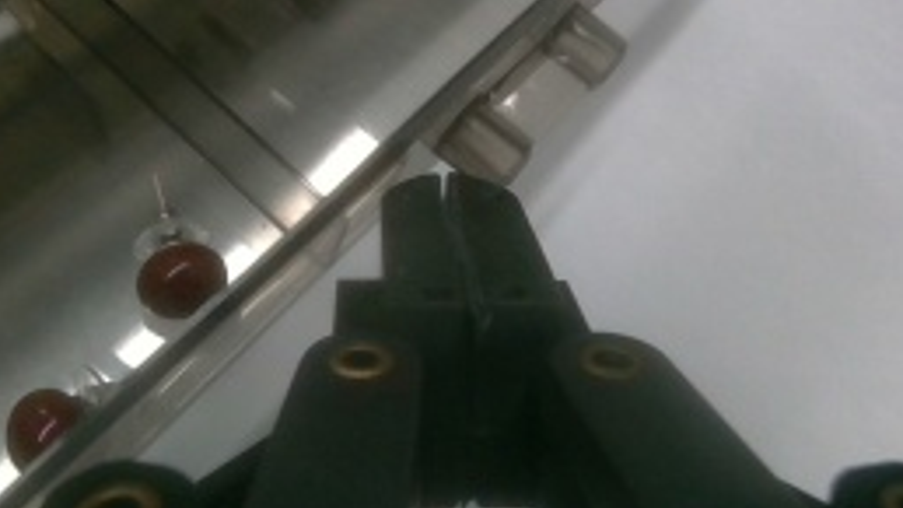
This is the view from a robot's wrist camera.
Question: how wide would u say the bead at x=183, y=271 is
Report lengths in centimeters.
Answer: 1.4 centimeters

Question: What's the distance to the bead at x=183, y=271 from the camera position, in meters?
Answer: 0.126 meters

